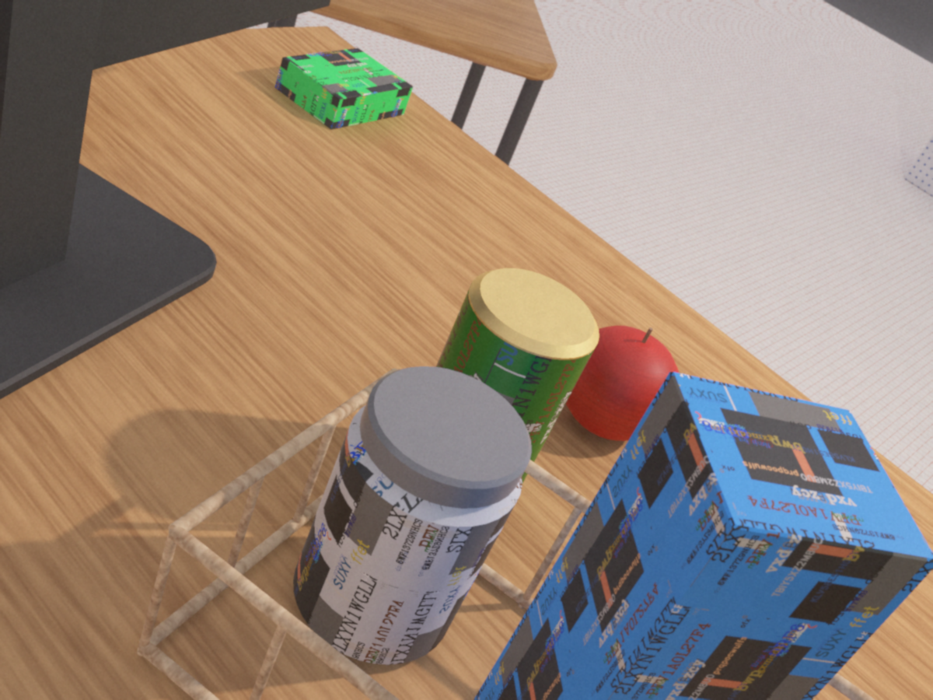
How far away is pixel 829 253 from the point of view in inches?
102.00

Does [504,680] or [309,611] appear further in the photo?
[309,611]

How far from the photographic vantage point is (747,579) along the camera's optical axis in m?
0.303

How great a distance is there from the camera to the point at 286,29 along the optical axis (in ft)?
3.121

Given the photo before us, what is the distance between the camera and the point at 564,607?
379 mm

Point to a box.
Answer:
(343, 87)

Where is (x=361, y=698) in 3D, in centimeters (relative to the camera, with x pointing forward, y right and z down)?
(44.0, -4.4, 14.6)

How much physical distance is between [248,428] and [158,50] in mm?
227

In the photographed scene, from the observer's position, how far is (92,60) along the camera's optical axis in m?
0.508

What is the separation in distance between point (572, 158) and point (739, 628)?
2.256 metres

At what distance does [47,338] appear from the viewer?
0.526 m

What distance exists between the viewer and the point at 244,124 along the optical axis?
2.586 ft

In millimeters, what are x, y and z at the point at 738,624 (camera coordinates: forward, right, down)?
(316, 82, 83)

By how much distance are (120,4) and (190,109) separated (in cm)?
23.2

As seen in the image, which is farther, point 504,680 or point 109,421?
point 109,421

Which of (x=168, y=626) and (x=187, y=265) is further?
(x=187, y=265)

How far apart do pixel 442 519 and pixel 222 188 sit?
15.32 inches

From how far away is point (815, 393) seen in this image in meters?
2.027
